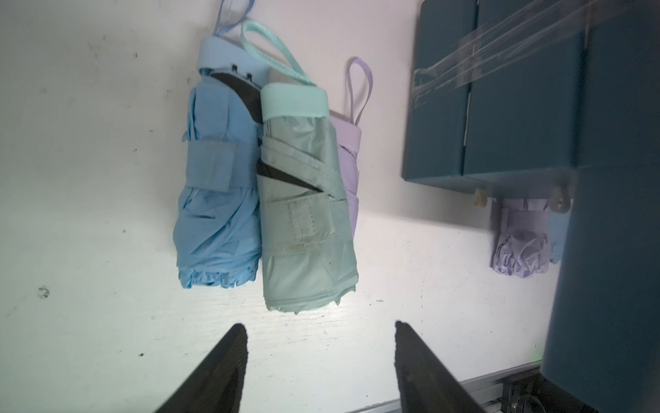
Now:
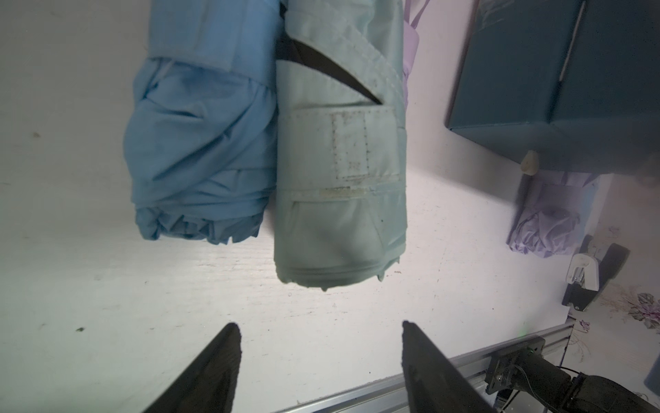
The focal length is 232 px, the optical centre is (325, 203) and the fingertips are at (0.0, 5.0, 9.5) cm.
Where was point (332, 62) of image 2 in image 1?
[286, 173]
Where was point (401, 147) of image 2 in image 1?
[340, 213]
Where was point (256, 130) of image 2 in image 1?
[246, 216]
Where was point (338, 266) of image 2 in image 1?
[302, 296]
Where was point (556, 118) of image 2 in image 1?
[465, 173]
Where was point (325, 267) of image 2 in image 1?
[293, 298]
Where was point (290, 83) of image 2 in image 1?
[263, 188]
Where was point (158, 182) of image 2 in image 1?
[192, 255]
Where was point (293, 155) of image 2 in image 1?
[268, 228]
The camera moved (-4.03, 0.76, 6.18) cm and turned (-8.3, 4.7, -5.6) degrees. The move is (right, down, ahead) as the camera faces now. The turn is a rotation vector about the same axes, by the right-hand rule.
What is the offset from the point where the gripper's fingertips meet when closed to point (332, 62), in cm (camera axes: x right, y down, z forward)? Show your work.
Match in image 1: (286, 173)
Lens distortion: small
Corrected for the turn = (286, 173) rotated by (8.3, -4.7, 5.6) degrees = (270, 132)
Disparity in y = 132 − 62 = 70 px
Pixels from centre = 132 − 203 = -71 px
Depth = (focal length × move down − pixels from centre × move ahead) / disparity = (232 × 0.76 − (-71) × 6.18) / 70 = (176.32 − (-438.78)) / 70 = 615.1 / 70 = 8.8 cm
Right of the camera ≈ 0.2 cm
Down from the camera ≈ -5.0 cm
Offset = (right, down, depth) − fingertips = (0.2, -5.0, 8.8) − (0.0, 5.0, 9.5) = (0.2, -10.0, -0.7) cm
Between the fingers? no
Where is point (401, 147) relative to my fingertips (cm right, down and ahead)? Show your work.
Match in image 1: (340, 213)
Lens distortion: small
Corrected for the turn = (340, 213) rotated by (8.3, -4.7, 5.6) degrees = (322, 180)
Disparity in x = 322 − 401 = -79 px
Pixels from centre = 322 − 325 = -3 px
Depth = (focal length × move right − pixels from centre × move ahead) / disparity = (232 × (-4.03) − (-3) × 6.18) / (-79) = (-934.96 − (-18.54)) / (-79) = -916.42 / (-79) = 11.6 cm
Right of the camera = (x − centre x) × depth / focal length = (401 − 325) × 11.6 / 232 = 3.8 cm
Down from the camera = (y − centre y) × depth / focal length = (147 − 203) × 11.6 / 232 = -2.8 cm
Offset = (right, down, depth) − fingertips = (3.8, -2.8, 11.6) − (0.0, 5.0, 9.5) = (3.8, -7.8, 2.1) cm
Between the fingers? no
